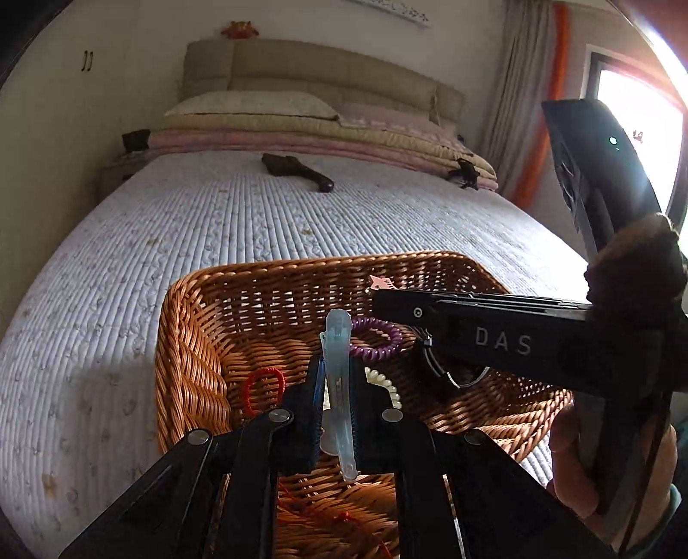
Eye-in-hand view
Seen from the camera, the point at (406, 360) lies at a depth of 200 millimetres.
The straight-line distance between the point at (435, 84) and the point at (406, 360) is 2001 millimetres.
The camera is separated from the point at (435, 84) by 1333 millimetres.
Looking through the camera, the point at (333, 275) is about 207 millimetres away.
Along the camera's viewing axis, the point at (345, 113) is 945 millimetres out.
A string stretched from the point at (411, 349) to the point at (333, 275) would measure 86 millimetres.
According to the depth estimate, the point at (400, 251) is 392 millimetres from the camera.
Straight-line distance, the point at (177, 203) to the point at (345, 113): 881 millimetres.
